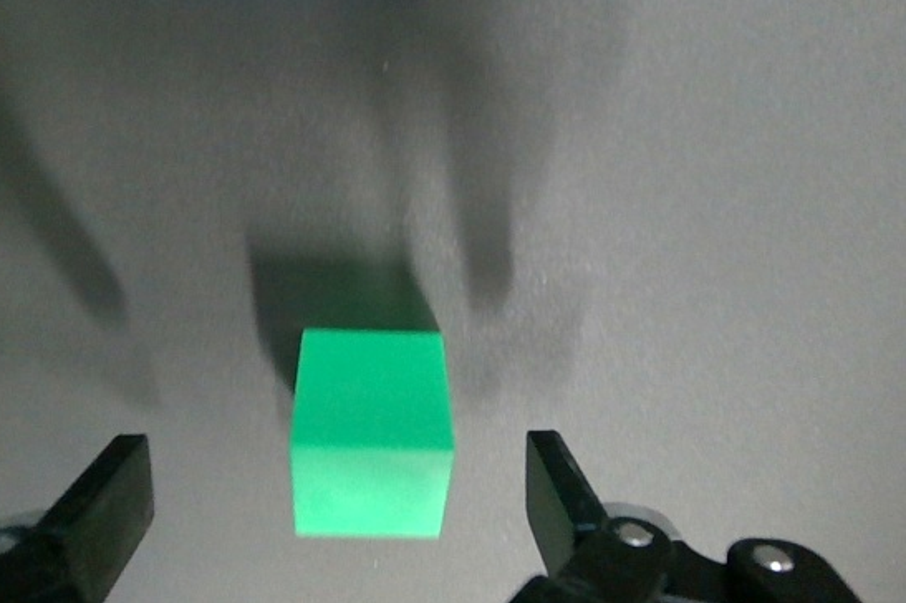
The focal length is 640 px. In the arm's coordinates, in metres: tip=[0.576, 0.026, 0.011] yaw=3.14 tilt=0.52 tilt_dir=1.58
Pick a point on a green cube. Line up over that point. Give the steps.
Green cube: pixel (370, 424)
Where the gripper would land: (340, 475)
Gap right in the image ≈ 0.009 m
Gap up in the image ≈ 0.032 m
Image right, in the arm's axes = (cos(yaw), sin(yaw)) = (cos(3.14), sin(3.14)) = (-1.000, 0.002)
Image up, in the arm's axes = (-sin(yaw), cos(yaw)) = (-0.002, -1.000)
Move = gap right × image right + gap up × image up = 0.009 × (-1.000, 0.002) + 0.032 × (-0.002, -1.000) = (-0.009, -0.032) m
Goal = tip + move = (0.576, 0.026) + (-0.009, -0.032) = (0.567, -0.006) m
Distance to move = √((-0.009)² + (-0.032)²) = 0.033 m
Lined up before moving (within 0.02 m)? 0.033 ≥ 0.02, so no
